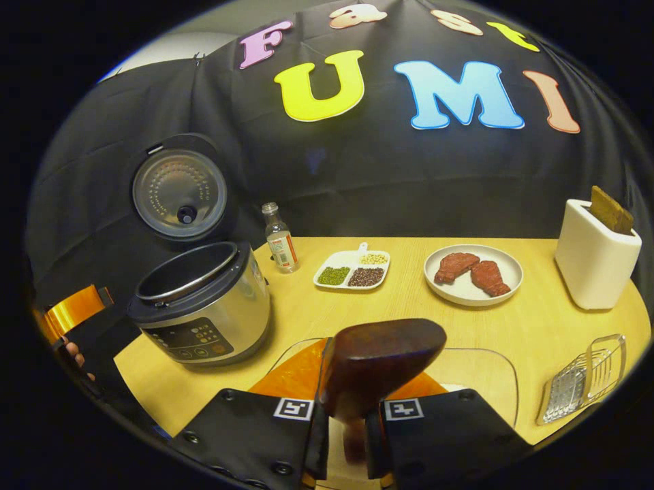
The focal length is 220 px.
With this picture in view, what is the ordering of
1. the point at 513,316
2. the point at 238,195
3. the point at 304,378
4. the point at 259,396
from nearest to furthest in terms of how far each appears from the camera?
the point at 259,396 → the point at 304,378 → the point at 513,316 → the point at 238,195

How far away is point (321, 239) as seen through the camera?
766mm

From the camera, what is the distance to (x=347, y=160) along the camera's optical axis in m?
0.611

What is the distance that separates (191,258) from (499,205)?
2.681ft

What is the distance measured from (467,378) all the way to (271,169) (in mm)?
823

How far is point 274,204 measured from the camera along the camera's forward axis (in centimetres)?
51.7

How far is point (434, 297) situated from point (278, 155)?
677 millimetres

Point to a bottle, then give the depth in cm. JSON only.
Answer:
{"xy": [279, 238], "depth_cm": 53.1}

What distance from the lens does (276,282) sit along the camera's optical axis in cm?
53.3

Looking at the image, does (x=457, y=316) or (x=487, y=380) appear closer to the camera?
(x=487, y=380)

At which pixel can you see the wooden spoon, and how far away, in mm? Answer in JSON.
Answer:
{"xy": [381, 361], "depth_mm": 49}

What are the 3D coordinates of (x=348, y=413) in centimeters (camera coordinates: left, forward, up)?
(-0.6, 6.4, -7.9)

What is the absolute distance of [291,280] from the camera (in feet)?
1.747

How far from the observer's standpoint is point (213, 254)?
387mm

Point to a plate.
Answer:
[456, 291]

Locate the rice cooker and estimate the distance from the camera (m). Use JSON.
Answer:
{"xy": [204, 306], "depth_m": 0.220}

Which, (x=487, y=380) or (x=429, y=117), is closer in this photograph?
(x=487, y=380)

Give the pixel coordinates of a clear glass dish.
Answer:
(483, 382)

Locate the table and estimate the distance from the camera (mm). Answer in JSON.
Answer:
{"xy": [387, 306], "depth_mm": 366}

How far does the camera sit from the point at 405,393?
0.072 meters

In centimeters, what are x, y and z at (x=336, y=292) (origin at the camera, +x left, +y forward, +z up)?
(-1.8, 44.1, -11.4)

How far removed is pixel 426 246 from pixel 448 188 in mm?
206

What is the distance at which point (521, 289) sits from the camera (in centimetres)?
28.7
